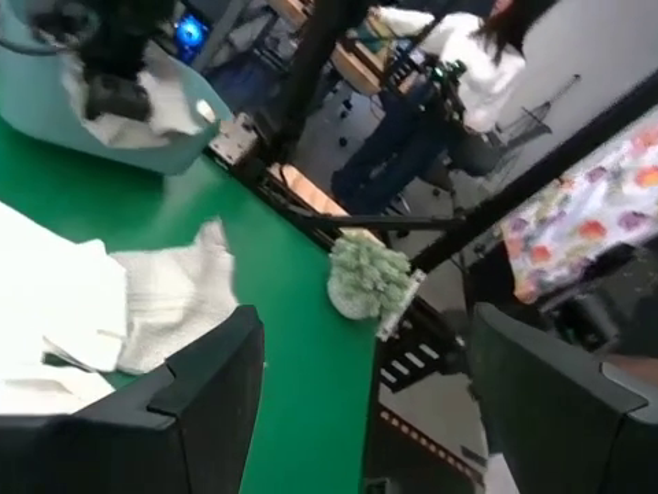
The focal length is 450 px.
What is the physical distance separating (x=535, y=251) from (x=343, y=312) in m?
2.682

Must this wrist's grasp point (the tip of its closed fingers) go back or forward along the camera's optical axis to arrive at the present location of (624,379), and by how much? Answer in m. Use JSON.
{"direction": "back", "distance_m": 0.042}

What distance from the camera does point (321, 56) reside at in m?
0.643

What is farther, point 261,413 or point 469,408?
point 469,408

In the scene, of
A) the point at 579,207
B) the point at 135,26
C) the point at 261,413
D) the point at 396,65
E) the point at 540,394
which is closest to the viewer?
the point at 540,394

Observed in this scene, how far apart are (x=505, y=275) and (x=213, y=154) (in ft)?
9.254

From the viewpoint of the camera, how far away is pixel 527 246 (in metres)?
3.157

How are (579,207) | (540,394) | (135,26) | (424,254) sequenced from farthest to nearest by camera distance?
(579,207)
(424,254)
(135,26)
(540,394)

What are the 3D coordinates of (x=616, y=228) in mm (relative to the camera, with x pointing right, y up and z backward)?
(1687, 108, -2608)

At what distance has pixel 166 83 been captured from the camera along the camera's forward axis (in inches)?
22.59

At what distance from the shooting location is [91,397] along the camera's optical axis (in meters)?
0.392

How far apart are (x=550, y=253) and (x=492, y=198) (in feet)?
8.019

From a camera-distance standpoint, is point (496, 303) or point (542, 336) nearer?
point (542, 336)

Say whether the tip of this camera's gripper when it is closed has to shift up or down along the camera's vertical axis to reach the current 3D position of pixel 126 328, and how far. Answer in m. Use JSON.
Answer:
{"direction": "down", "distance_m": 0.067}

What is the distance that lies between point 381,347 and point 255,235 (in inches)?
11.86

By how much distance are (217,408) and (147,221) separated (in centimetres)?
58.7

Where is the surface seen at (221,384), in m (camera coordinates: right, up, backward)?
(-0.018, -0.023, -0.072)

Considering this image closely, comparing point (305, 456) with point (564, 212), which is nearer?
point (305, 456)

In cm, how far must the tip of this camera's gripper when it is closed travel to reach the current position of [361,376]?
63.5

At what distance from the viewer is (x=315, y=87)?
696mm

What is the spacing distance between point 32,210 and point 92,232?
6.7 cm

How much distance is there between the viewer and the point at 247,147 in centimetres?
79.9

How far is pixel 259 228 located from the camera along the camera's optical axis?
0.766 meters

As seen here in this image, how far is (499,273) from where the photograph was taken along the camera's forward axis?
10.680 ft

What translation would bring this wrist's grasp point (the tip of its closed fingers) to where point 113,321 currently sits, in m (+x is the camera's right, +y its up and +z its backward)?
(-0.234, -0.058, -0.347)

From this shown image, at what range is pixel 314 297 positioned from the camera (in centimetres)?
75.7

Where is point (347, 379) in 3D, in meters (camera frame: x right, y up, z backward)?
(0.029, -0.205, -0.687)
